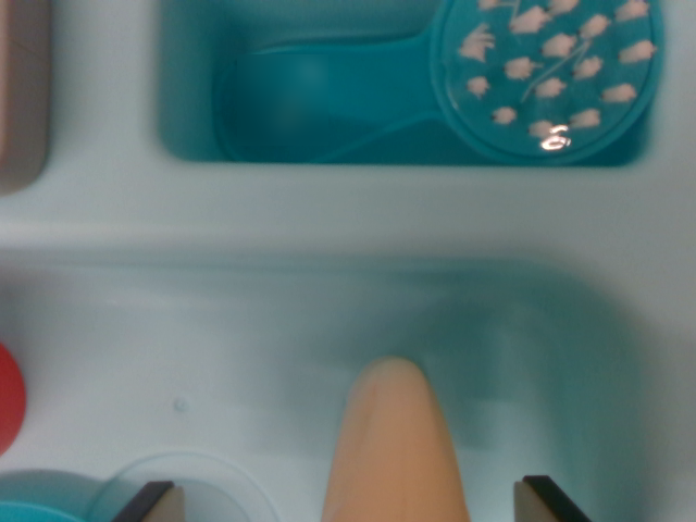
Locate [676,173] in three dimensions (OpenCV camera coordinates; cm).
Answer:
(5.9, -1.7, 12.1)

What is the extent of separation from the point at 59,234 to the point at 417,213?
0.066 metres

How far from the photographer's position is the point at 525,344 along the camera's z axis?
18.2cm

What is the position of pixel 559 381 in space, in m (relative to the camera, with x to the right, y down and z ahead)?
(0.053, 0.029, 0.171)

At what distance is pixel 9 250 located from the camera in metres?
0.128

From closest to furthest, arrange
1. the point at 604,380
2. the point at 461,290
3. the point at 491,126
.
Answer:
the point at 491,126
the point at 604,380
the point at 461,290

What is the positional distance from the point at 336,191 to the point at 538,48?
42mm

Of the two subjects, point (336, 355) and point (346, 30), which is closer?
point (346, 30)

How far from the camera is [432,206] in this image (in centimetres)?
12.2

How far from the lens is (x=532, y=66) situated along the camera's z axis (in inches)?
4.44

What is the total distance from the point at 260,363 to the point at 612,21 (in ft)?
0.398

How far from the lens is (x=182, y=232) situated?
0.124 m

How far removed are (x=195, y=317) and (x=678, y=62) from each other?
13.1 centimetres

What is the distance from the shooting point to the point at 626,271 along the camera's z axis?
0.401 ft

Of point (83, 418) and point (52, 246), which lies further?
point (83, 418)

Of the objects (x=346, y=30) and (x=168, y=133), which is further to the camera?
(x=346, y=30)

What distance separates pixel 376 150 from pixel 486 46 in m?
0.037

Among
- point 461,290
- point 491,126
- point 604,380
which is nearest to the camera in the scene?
point 491,126

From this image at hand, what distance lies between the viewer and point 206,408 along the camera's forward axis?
18.5 cm

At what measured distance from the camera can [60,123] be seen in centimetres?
12.1

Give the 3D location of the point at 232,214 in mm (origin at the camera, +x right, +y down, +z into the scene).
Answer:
(-22, -10, 123)

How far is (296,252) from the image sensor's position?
126 millimetres

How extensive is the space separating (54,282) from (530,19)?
0.140m
